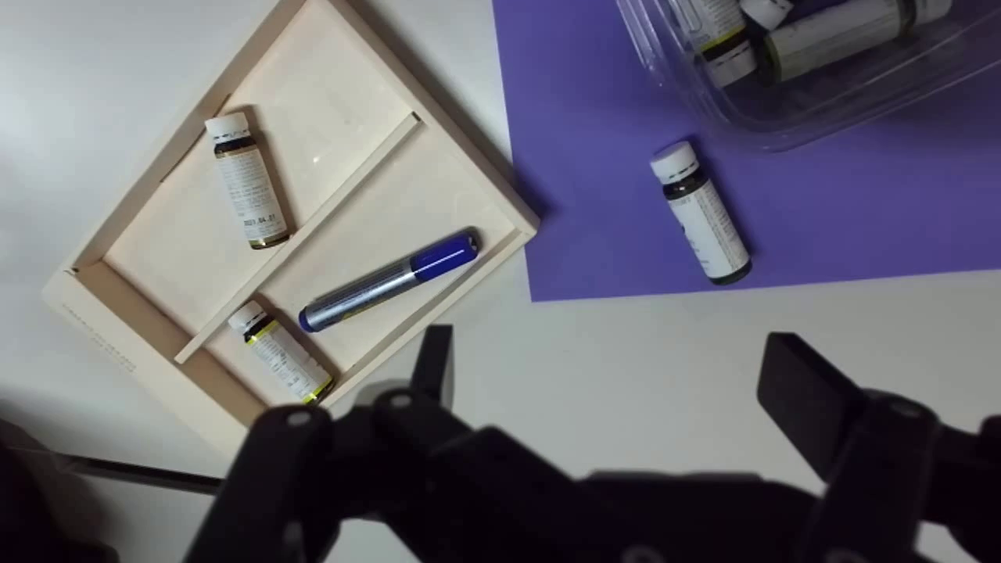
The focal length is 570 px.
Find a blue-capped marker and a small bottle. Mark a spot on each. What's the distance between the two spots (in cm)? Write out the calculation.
Blue-capped marker: pixel (450, 252), depth ≈ 33.4 cm
Small bottle: pixel (690, 190), depth ≈ 29.3 cm
Gap in the image plane ≈ 13.0 cm
Depth gap = 33.4 - 29.3 = 4.1 cm
Straight-line distance = sqrt(gap in the image plane^2 + depth gap^2) = sqrt(13.0^2 + 4.1^2) = 13.6 cm
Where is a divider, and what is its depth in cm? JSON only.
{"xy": [411, 120], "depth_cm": 30.0}
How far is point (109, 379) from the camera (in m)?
0.44
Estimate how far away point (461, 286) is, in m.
0.33
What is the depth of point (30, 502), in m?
0.48
